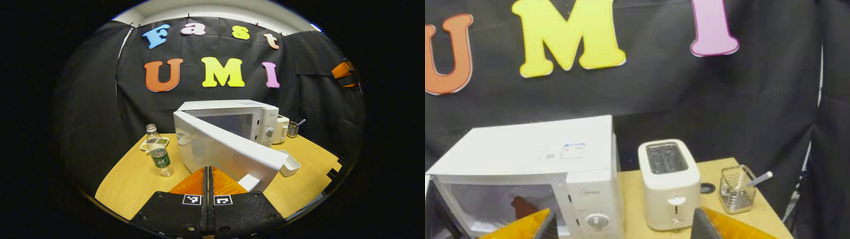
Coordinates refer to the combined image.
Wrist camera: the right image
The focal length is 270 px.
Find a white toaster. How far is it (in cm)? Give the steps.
Pixel: (670, 183)
Edges: (643, 188), (700, 181)
Apparent size = sqrt((700 - 643)**2 + (188 - 181)**2) = 57 px
Real size ~ 12.3 cm
Distance = focal length * real size / apparent size = 270 * 12.3 / 57 = 58.3 cm
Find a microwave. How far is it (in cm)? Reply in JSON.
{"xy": [543, 179], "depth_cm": 47.9}
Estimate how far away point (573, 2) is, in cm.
82.0
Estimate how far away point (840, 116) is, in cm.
73.2
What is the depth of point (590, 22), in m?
0.840
